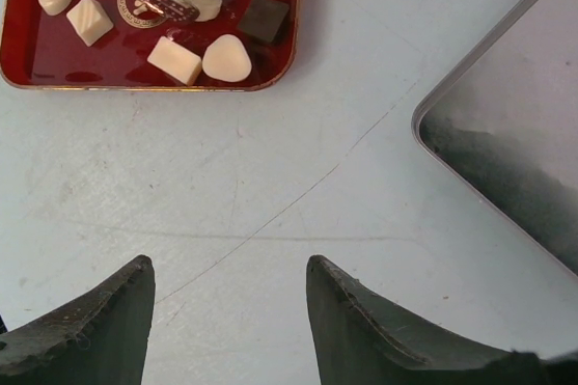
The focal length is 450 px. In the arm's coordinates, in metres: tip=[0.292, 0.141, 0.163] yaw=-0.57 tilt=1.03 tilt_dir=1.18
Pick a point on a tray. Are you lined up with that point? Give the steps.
Tray: pixel (47, 60)
Spot straight below the gripper: (296, 264)
Gap right in the picture ≈ -0.201 m
Gap up in the picture ≈ 0.168 m
Picture right, in the arm's axes = (cos(yaw), sin(yaw)) = (cos(-0.57), sin(-0.57)) = (0.842, -0.540)
Picture up, in the arm's axes = (-sin(yaw), cos(yaw)) = (0.540, 0.842)
Move = gap right * picture right + gap up * picture up = -0.201 * (0.842, -0.540) + 0.168 * (0.540, 0.842) = (-0.079, 0.250) m
Target = tip + move = (0.292, 0.141) + (-0.079, 0.250) = (0.213, 0.391) m
Length of the move = sqrt((-0.079)^2 + 0.250^2) = 0.262 m
Lined up (within 0.02 m)? 0.262 >= 0.02, so no
